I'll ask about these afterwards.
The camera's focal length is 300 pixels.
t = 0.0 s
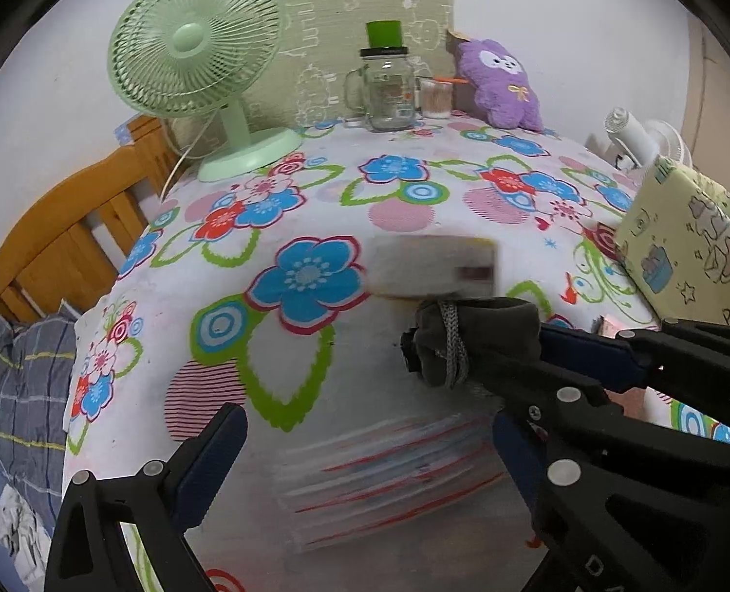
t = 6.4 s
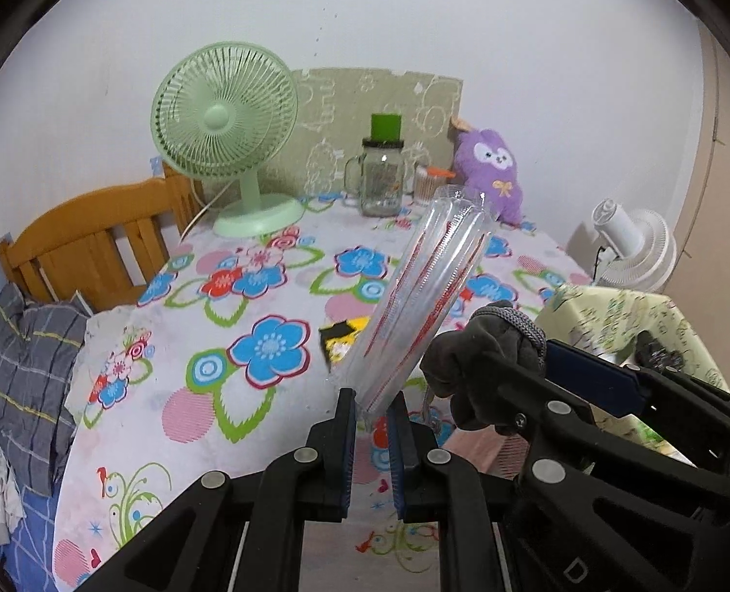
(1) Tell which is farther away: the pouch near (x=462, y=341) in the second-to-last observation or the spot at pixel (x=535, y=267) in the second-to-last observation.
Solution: The spot at pixel (x=535, y=267) in the second-to-last observation
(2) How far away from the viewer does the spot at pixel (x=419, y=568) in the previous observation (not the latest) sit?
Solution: About 0.079 metres
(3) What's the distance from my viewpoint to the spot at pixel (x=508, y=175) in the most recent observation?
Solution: About 0.513 metres
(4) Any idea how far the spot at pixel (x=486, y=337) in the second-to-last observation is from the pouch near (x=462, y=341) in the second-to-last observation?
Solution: About 0.010 metres
